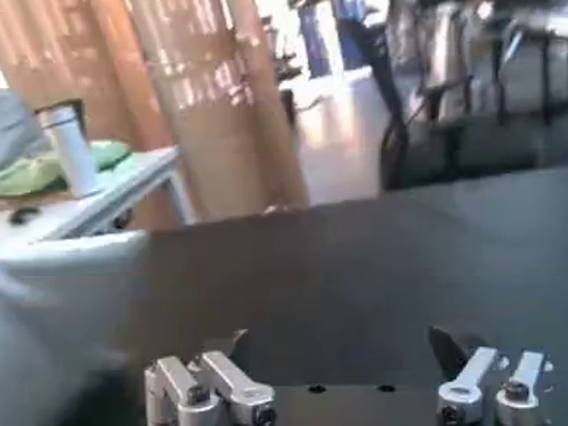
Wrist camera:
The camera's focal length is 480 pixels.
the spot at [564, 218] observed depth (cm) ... 50.4
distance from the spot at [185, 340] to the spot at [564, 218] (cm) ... 41.7
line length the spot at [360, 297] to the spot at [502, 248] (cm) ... 15.8
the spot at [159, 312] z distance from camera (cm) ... 50.2
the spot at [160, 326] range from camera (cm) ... 47.5
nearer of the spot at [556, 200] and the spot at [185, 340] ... spot at [185, 340]
